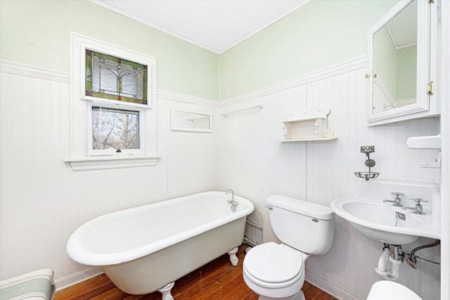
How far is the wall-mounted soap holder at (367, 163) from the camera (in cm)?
138.1
